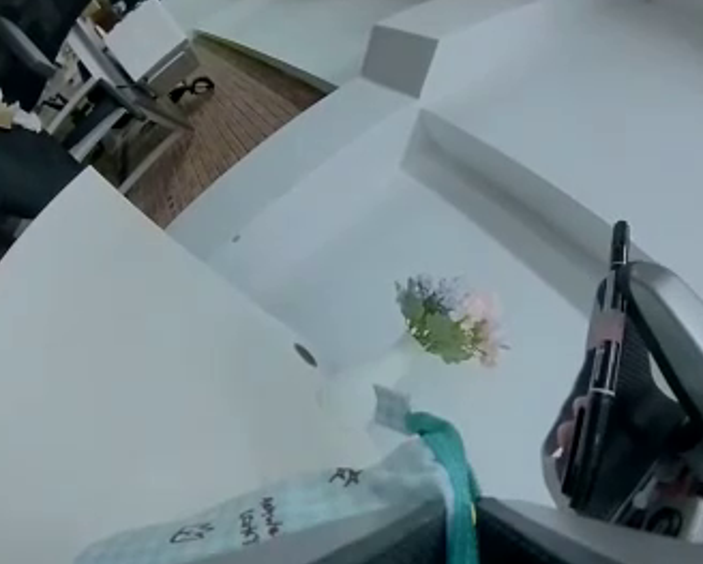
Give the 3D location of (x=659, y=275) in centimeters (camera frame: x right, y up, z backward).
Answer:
(12.9, 0.9, -9.9)

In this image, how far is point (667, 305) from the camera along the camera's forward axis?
0.294 ft

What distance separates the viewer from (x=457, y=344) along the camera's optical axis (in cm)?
49.6

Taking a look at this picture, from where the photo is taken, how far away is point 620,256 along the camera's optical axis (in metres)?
0.117

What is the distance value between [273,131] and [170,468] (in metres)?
1.916

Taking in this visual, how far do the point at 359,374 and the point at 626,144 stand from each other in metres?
0.912

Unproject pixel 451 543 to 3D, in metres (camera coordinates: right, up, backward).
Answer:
(0.027, -0.084, -0.079)

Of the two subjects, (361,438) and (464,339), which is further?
(361,438)

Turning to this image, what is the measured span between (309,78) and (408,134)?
3.217 ft

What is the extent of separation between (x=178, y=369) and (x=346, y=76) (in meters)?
1.594

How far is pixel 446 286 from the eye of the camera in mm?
472

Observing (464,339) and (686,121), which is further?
(686,121)

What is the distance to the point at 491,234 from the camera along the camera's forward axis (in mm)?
867

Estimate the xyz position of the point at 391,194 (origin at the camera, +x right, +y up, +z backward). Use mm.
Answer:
(127, 304, -1121)

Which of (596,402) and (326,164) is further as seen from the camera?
(326,164)

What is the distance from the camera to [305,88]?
6.504 feet

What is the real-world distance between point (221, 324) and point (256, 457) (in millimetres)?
243

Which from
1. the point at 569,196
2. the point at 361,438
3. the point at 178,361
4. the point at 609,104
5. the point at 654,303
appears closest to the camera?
the point at 654,303

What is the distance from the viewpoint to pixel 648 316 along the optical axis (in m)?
0.097

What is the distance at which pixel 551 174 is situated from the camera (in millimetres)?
709

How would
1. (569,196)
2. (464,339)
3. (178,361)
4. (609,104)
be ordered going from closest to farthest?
(178,361), (464,339), (569,196), (609,104)

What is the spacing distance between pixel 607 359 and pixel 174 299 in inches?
18.91

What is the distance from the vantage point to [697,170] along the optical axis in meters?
0.527
